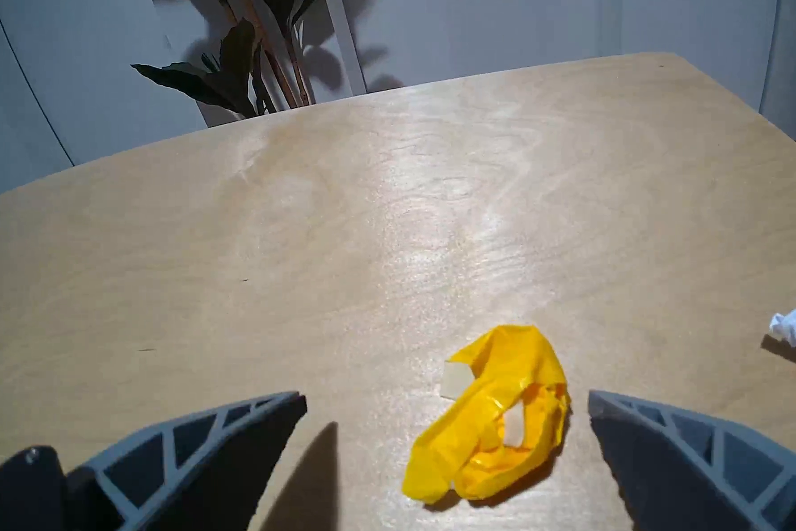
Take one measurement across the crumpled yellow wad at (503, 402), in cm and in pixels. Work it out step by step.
Actual size ≈ 4.6 cm
Edges: (464, 499), (535, 327)
Size in the image = √((535 − 464)² + (499 − 327)²) = 186 px
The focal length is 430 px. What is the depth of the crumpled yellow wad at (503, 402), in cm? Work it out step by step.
Depth = focal length × actual size / size in the image = 430 × 4.6 / 186 = 10.6 cm
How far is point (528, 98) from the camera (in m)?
0.292
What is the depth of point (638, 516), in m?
0.089
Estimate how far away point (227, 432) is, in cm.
8.4
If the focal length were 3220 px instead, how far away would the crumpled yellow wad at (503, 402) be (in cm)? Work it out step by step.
Depth = focal length × actual size / size in the image = 3220 × 4.6 / 186 = 79.6 cm
